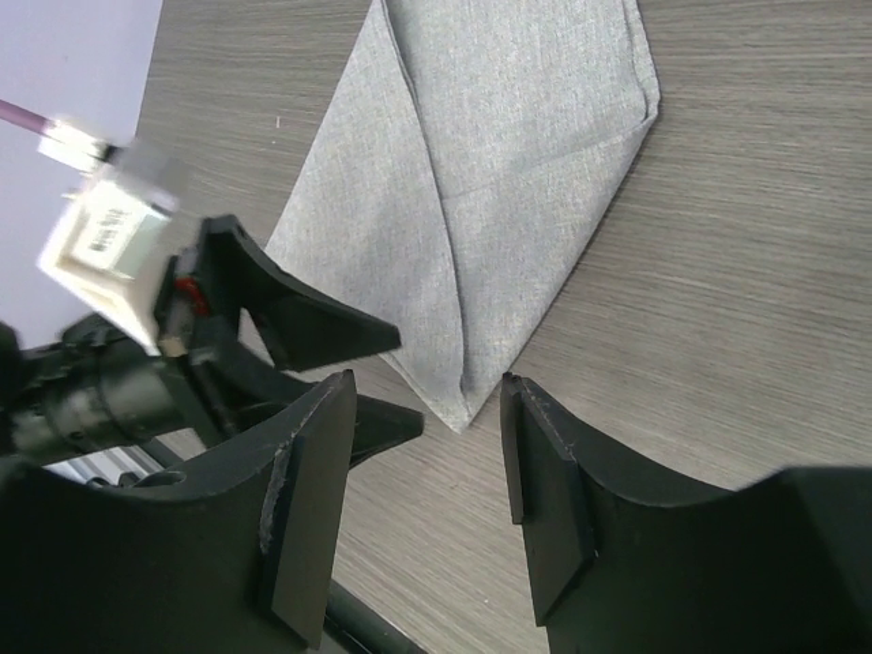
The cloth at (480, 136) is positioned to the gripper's right.
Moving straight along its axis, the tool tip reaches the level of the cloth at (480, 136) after 24.1 cm.
